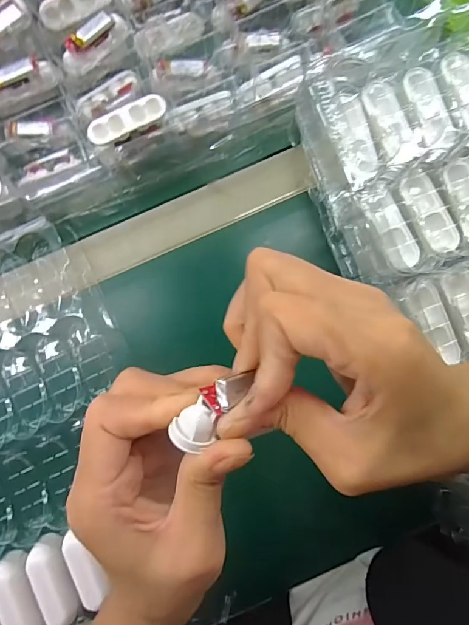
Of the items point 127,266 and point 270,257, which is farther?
point 127,266

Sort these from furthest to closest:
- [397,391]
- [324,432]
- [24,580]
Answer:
[24,580] → [324,432] → [397,391]

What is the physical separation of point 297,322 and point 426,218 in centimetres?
21.4

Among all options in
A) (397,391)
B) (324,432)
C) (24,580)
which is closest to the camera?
(397,391)

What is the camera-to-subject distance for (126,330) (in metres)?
0.36

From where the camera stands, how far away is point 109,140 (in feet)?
1.02

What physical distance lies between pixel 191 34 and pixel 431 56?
20.5cm

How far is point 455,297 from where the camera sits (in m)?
0.29

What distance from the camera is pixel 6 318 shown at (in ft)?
1.17

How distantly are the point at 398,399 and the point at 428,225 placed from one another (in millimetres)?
204

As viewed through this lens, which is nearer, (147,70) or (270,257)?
(270,257)

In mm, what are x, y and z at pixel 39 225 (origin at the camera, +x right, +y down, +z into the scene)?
(-159, -71, 331)

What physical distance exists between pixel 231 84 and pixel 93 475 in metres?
0.32

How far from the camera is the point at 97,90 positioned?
34.8 centimetres

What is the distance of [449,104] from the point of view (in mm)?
295

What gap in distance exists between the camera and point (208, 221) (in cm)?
35.9

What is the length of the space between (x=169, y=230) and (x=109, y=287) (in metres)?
0.07

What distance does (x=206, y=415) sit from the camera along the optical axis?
16.5cm

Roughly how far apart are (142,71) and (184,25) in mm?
59

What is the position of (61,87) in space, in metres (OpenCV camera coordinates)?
(-0.146, -0.190, 0.336)

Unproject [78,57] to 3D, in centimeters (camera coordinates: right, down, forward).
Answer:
(-12.7, -20.9, 32.4)

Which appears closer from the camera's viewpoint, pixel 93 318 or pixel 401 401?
pixel 401 401

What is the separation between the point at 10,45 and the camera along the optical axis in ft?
1.08
